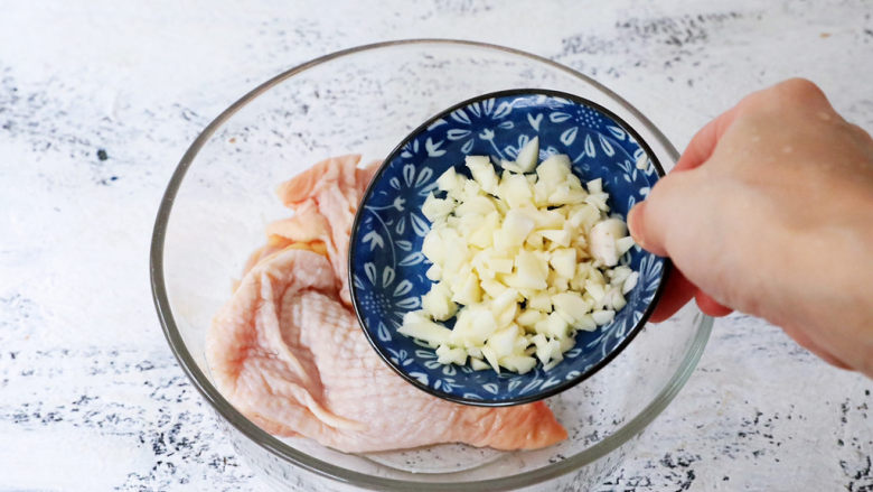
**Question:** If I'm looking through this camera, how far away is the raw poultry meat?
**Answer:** 44.9 centimetres.

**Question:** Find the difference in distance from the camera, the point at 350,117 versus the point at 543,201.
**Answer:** 10.3 centimetres.

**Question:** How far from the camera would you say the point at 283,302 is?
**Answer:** 46.0 centimetres.

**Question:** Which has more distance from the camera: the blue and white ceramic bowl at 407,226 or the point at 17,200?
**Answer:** The point at 17,200.

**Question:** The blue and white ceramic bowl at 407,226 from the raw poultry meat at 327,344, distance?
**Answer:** 5.4 centimetres.

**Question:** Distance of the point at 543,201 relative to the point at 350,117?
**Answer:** 13.4 centimetres.

